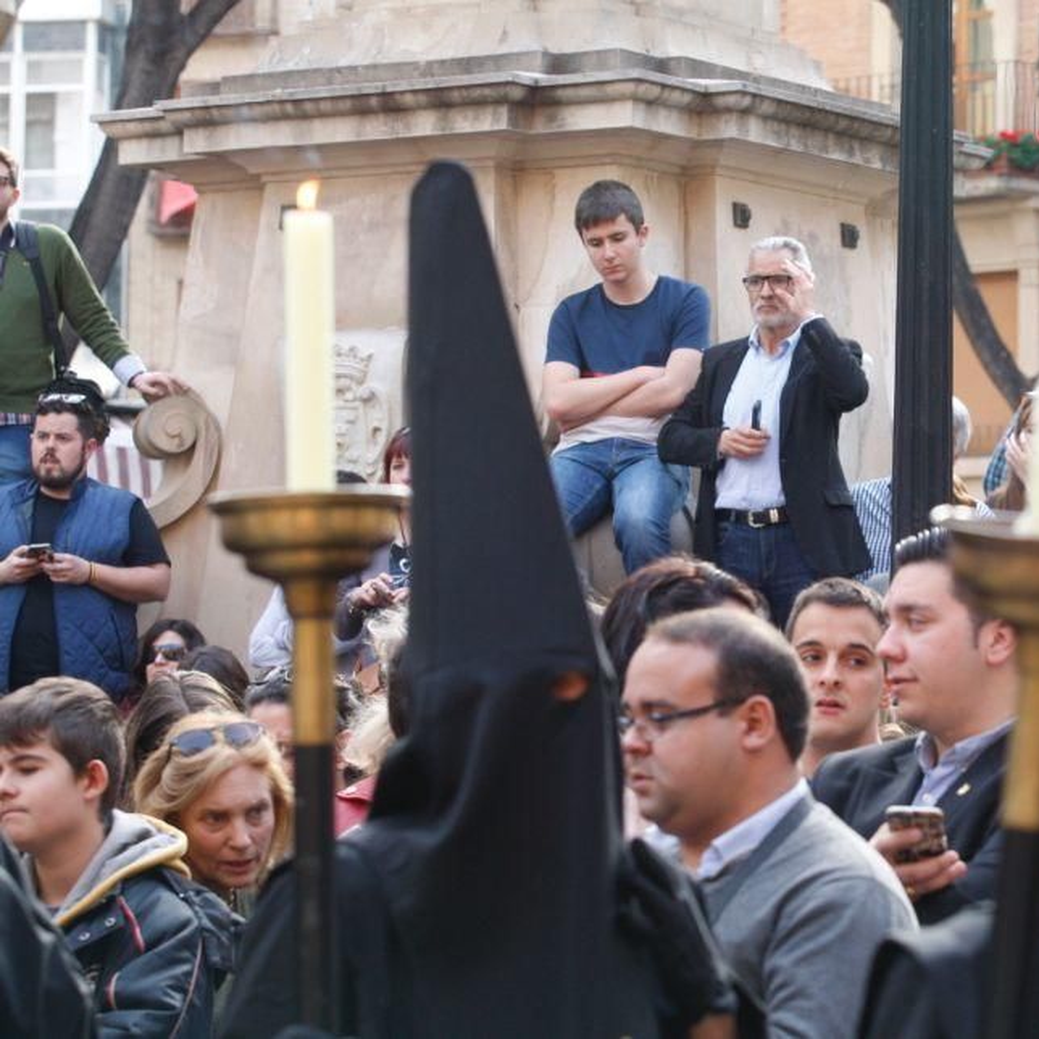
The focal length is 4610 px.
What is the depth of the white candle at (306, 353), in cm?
339.1
